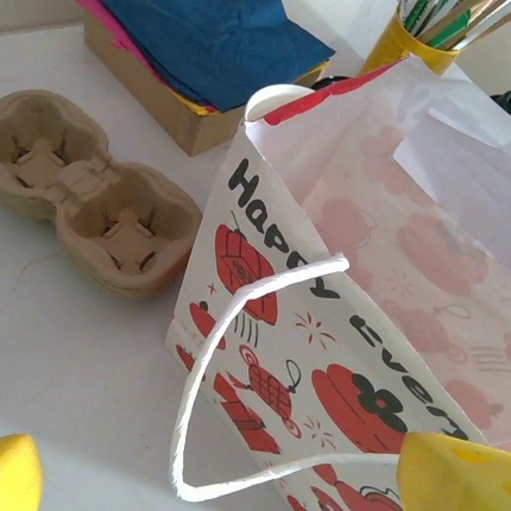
Query: Pushing the brown pulp cup carrier at x=35, y=151 from its right side in the image, would it travel toward the middle or the edge of the photo?
Result: the edge
Query: Compared with the spot now at the image centre, does the brown pulp cup carrier at x=35, y=151 slip out of the picture later or earlier when the camera turns left?
Result: later
